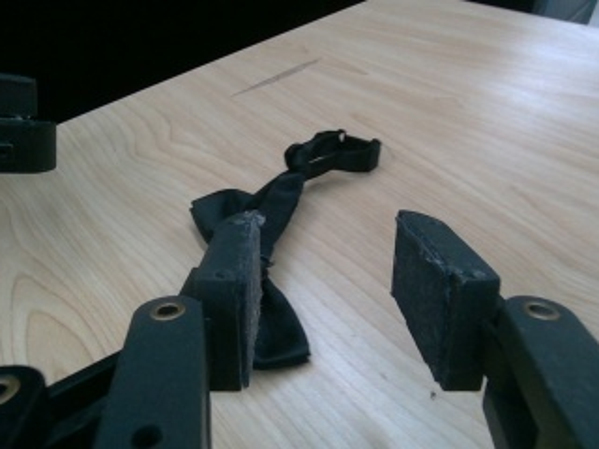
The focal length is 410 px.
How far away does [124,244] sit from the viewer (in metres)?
0.213

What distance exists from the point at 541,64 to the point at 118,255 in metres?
0.331

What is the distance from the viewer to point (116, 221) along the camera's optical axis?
0.226m

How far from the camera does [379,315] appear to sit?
6.70 inches

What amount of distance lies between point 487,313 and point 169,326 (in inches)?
2.18

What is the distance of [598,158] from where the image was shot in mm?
229

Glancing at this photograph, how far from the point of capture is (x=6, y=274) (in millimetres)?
205

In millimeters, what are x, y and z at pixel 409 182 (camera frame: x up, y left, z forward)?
(24, -61, 229)

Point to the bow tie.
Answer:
(276, 201)

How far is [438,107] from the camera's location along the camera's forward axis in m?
0.282

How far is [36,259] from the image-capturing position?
211 millimetres

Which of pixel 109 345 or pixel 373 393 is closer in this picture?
pixel 373 393

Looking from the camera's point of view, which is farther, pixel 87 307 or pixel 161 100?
pixel 161 100

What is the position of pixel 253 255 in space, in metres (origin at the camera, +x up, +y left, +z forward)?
(-0.006, 0.010, 0.086)

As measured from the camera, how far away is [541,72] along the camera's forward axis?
0.305 metres

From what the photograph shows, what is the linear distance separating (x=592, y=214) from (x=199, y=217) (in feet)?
0.638

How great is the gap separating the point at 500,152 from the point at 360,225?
0.338 feet

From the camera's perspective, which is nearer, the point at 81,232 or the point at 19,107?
the point at 81,232
